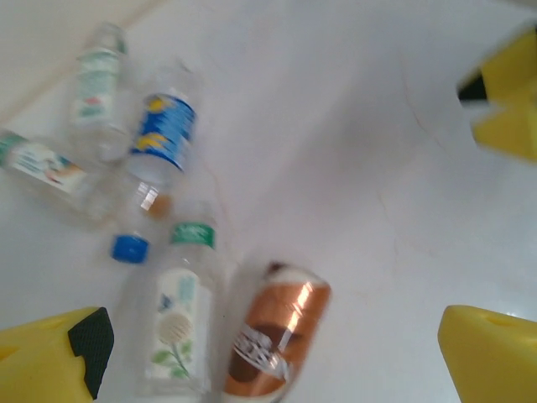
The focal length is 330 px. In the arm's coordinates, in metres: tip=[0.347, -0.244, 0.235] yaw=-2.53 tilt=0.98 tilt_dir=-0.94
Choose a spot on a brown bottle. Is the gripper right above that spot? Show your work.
Brown bottle: at (273, 337)
Spot straight below the gripper: (282, 364)
Offset right in the picture ≈ -0.006 m
Offset up in the picture ≈ 0.018 m
Picture right, in the arm's axes = (cos(yaw), sin(yaw)) = (cos(-2.53), sin(-2.53)) = (-0.819, -0.574)
Picture up, in the arm's axes = (-sin(yaw), cos(yaw)) = (0.574, -0.819)
Move = offset right × picture right + offset up × picture up = -0.006 × (-0.819, -0.574) + 0.018 × (0.574, -0.819) = (0.015, -0.011) m
New position = tip + move = (0.347, -0.244) + (0.015, -0.011) = (0.362, -0.255) m
Distance to move = √(0.015² + (-0.011)²) = 0.019 m
Lined up (within 0.02 m)? 0.019 < 0.02, so yes
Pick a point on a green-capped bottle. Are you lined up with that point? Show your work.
Green-capped bottle: at (180, 319)
Spot straight below the gripper: (282, 364)
Offset right in the picture ≈ -0.074 m
Offset up in the picture ≈ 0.031 m
Picture right, in the arm's axes = (cos(yaw), sin(yaw)) = (cos(-2.53), sin(-2.53)) = (-0.819, -0.574)
Picture up, in the arm's axes = (-sin(yaw), cos(yaw)) = (0.574, -0.819)
Move = offset right × picture right + offset up × picture up = -0.074 × (-0.819, -0.574) + 0.031 × (0.574, -0.819) = (0.078, 0.017) m
New position = tip + move = (0.347, -0.244) + (0.078, 0.017) = (0.425, -0.227) m
Distance to move = √(0.078² + 0.017²) = 0.080 m
Lined up (within 0.02 m)? 0.080 ≥ 0.02, so no
